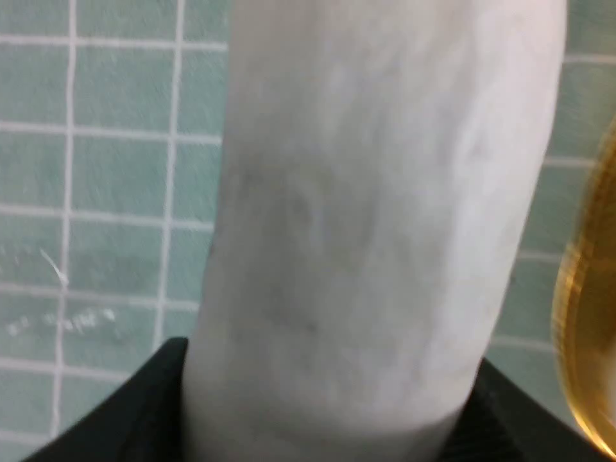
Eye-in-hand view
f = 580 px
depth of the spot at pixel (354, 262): 72 millimeters
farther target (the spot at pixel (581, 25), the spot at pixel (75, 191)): The spot at pixel (75, 191)
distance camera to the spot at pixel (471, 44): 68 millimeters
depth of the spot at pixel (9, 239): 265 millimeters
